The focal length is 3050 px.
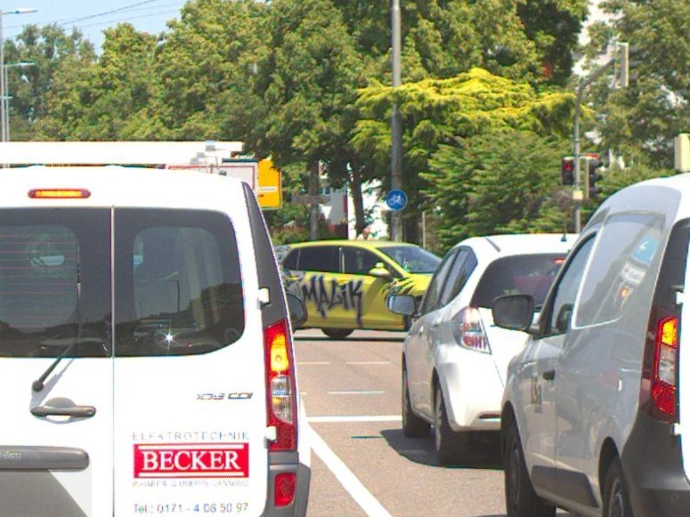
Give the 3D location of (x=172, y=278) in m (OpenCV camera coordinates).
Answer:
(-0.63, 0.07, 11.16)

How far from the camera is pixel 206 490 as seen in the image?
11.1 m

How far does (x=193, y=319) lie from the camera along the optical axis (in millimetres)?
11105

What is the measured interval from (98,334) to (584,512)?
184 inches

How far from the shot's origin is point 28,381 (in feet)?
36.4

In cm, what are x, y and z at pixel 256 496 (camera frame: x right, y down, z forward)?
(-32, 86, 1117)

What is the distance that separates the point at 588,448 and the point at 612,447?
678mm

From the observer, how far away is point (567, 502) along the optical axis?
15.2 meters

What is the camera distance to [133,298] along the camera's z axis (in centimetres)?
1102

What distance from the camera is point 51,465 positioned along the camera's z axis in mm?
11068

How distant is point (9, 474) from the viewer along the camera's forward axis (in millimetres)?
10968

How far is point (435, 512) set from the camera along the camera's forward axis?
55.3ft

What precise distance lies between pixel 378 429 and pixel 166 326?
12272mm

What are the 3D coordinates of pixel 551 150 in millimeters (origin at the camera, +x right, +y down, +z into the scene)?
(5061, -2628, 75125)

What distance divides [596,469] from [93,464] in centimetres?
328

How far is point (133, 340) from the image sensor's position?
1096cm
